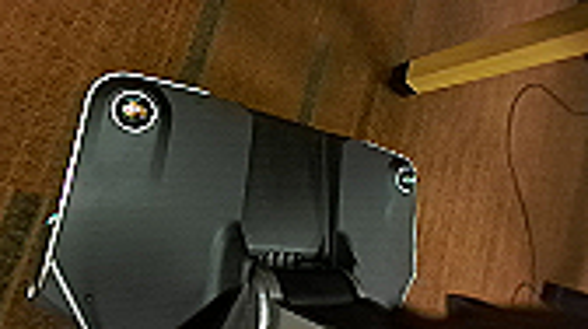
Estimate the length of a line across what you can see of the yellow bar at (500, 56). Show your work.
Real size ~ 9.0 cm
Endpoints: (494, 37), (505, 70)
Apparent size = sqrt((505 - 494)**2 + (70 - 37)**2) = 35 px
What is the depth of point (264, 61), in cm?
83.5
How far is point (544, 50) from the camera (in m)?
0.743
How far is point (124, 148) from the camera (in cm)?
41.2
